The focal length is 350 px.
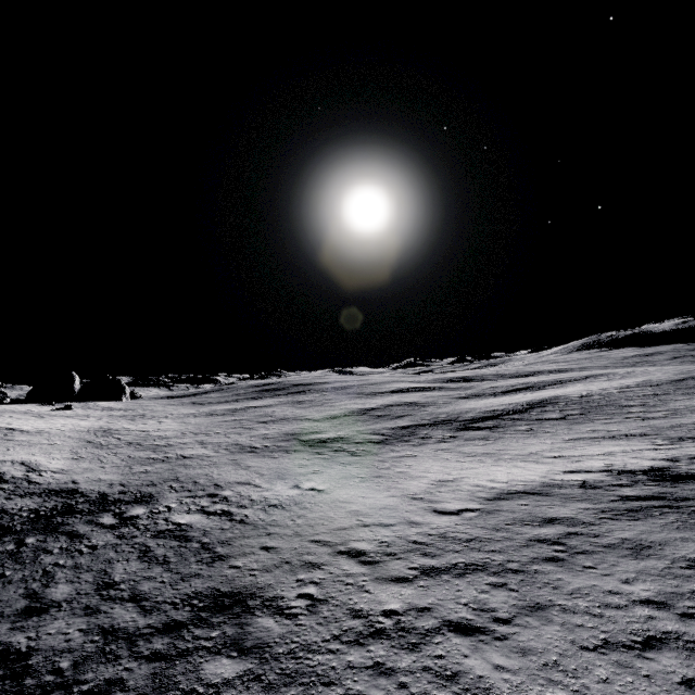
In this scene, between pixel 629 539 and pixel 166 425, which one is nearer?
pixel 629 539

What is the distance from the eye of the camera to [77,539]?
51.7 ft

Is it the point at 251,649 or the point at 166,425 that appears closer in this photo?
the point at 251,649

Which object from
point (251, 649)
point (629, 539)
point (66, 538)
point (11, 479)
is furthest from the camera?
point (11, 479)

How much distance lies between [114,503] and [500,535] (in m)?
20.1

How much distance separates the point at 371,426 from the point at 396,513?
21.8 metres

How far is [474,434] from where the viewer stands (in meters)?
28.5

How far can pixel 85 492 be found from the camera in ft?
70.4

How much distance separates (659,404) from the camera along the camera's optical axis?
27391 millimetres

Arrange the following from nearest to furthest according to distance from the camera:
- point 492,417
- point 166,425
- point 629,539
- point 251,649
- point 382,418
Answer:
1. point 251,649
2. point 629,539
3. point 492,417
4. point 382,418
5. point 166,425

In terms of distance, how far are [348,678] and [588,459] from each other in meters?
17.9

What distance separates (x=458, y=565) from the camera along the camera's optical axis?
10.9 metres

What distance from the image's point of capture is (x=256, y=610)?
10000 mm

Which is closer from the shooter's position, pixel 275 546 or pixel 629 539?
pixel 629 539

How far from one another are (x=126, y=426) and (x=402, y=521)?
45.2 metres

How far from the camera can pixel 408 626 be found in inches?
340

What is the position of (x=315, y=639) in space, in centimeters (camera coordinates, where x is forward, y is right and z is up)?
(863, -80, -724)

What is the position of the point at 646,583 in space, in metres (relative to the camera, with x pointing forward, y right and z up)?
(9.08, 7.82, -6.17)

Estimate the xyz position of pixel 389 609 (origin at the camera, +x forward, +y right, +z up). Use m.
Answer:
(9.30, 1.12, -7.02)

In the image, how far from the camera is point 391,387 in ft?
250

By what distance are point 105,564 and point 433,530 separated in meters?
12.8

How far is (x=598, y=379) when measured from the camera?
153 ft

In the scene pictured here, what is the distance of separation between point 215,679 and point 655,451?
2271 centimetres
